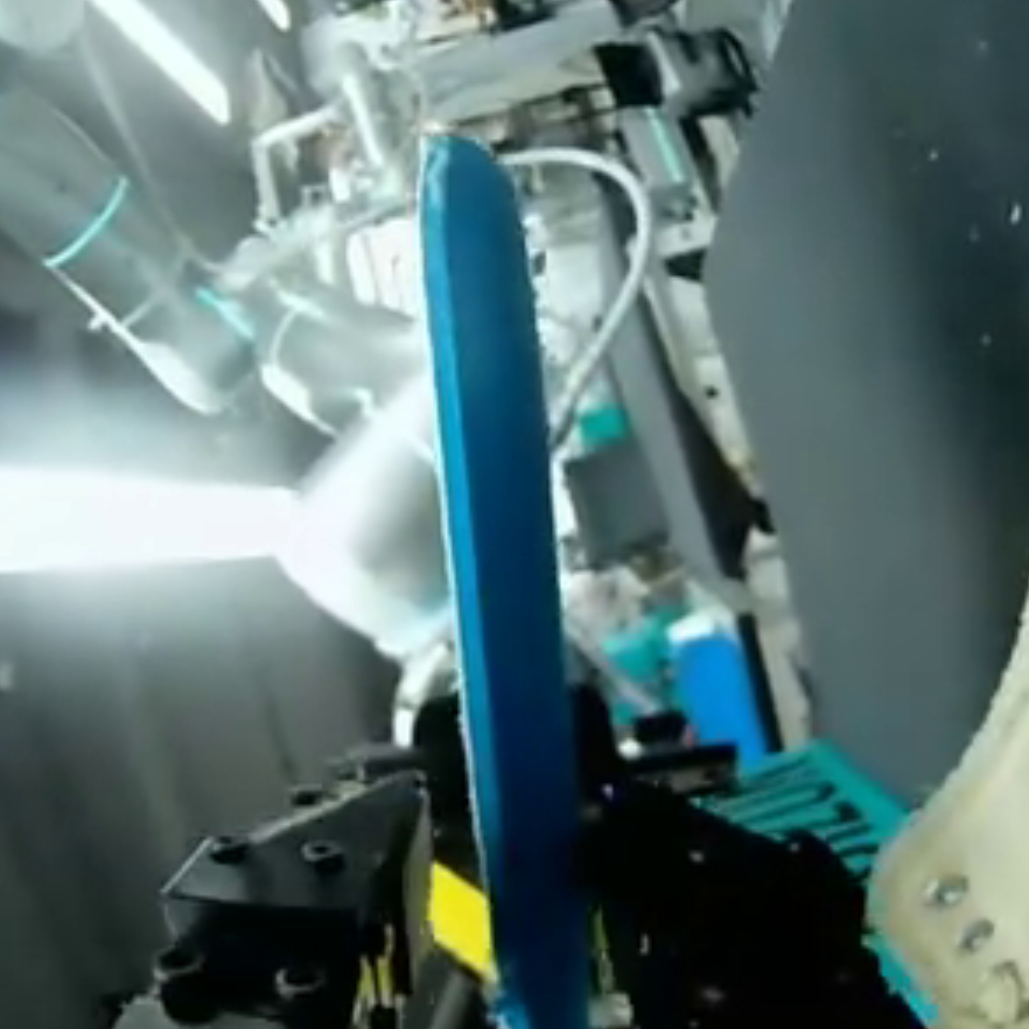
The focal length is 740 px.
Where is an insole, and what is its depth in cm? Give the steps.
Position in the image: (481, 537)
Edge pixels: (466, 745), (571, 735)
Span in pixels = √((571 − 466)² + (745 − 735)²) = 105 px
Physical span ≈ 1.2 cm
Distance from the camera = focal length × physical span ÷ span in pixels = 740 × 1.2 ÷ 105 = 8.5 cm
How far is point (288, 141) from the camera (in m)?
1.926
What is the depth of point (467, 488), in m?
0.078
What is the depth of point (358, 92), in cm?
162.1
